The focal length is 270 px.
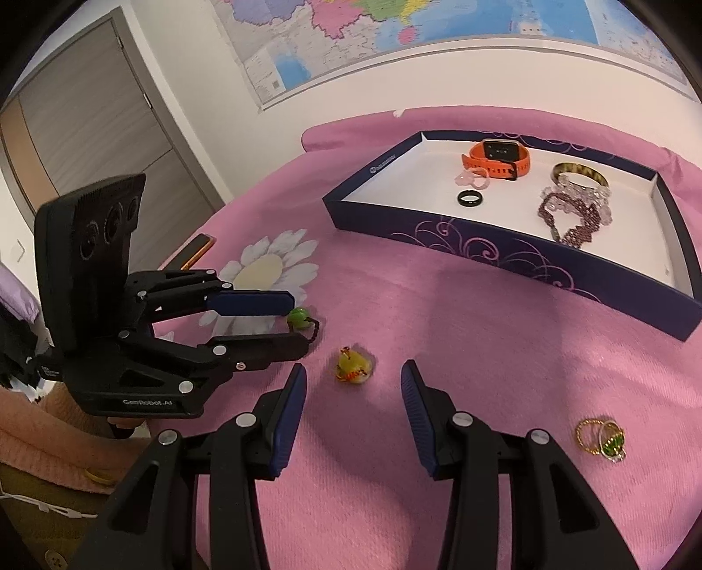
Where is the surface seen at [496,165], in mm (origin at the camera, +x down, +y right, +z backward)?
(-128, 133, -199)

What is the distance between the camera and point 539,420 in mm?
88

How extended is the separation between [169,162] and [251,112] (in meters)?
0.709

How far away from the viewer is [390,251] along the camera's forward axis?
0.637 feet

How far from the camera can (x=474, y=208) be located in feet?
0.629

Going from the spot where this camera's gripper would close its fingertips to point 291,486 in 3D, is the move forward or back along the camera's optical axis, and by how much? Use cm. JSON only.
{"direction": "back", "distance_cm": 2.3}

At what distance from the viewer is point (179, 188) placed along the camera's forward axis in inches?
42.11

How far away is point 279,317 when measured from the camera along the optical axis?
0.190 metres

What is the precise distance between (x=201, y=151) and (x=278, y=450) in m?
1.491

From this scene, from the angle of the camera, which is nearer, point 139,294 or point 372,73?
point 139,294

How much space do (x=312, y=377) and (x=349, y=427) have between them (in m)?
0.038

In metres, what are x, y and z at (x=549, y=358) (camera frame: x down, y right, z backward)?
(0.027, 0.095, -0.103)

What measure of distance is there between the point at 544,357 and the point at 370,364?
9.0cm

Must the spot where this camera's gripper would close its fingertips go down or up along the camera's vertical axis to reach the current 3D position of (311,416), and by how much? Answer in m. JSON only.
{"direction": "down", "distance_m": 0.022}

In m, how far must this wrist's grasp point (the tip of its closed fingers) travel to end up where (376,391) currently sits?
0.013

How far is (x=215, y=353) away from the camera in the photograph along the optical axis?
0.117 metres

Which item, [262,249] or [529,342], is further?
[262,249]

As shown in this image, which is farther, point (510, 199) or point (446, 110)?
point (446, 110)

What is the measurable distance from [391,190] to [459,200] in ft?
0.252

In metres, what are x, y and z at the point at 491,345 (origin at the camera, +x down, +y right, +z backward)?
(0.021, 0.070, -0.121)

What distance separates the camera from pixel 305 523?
0.092 metres

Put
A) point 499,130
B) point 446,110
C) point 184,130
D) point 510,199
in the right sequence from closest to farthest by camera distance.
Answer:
point 510,199 < point 499,130 < point 446,110 < point 184,130

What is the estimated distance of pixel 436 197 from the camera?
8.64 inches

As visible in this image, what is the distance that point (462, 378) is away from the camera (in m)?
0.116

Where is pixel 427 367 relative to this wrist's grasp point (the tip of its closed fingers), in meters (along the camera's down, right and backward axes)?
(-0.005, 0.036, 0.002)

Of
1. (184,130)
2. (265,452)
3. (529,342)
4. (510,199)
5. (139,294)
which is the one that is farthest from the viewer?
(184,130)

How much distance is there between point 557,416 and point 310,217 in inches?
10.88
